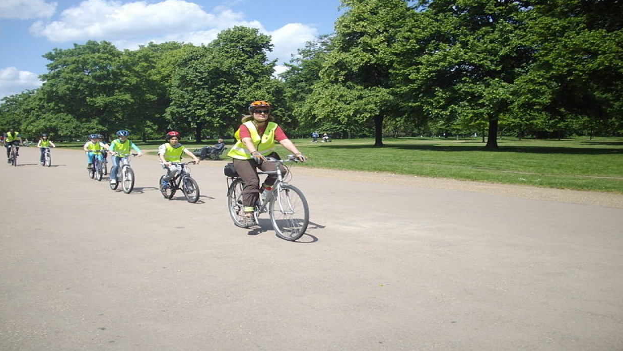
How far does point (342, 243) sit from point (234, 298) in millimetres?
2368

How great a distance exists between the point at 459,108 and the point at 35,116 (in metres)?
51.8

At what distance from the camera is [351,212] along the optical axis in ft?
28.1

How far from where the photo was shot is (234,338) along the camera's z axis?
3.21 meters

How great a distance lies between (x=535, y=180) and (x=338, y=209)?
25.0 ft

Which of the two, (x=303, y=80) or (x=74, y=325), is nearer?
(x=74, y=325)

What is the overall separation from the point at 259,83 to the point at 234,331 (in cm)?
4653

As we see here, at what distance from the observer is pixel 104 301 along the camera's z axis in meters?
3.94

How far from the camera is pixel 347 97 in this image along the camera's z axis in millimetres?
37453

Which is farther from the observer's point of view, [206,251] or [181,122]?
[181,122]

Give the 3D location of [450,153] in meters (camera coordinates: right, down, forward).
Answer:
(8.49, -1.33, 28.71)

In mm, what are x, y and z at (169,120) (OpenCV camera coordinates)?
(-16725, -6460, 55044)

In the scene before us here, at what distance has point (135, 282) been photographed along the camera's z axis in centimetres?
444

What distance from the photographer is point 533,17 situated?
1160 inches

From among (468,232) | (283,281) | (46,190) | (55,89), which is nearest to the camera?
(283,281)

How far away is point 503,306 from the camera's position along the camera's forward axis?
3.80 m

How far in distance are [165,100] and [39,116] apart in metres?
15.0

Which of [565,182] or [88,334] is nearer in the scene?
[88,334]

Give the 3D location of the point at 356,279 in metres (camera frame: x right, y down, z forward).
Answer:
(0.44, 1.00, 4.51)

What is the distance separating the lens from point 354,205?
930 centimetres

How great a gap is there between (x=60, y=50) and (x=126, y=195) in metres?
53.2

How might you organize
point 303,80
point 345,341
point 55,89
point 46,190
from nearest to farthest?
point 345,341 → point 46,190 → point 55,89 → point 303,80

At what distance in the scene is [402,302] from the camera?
12.7ft
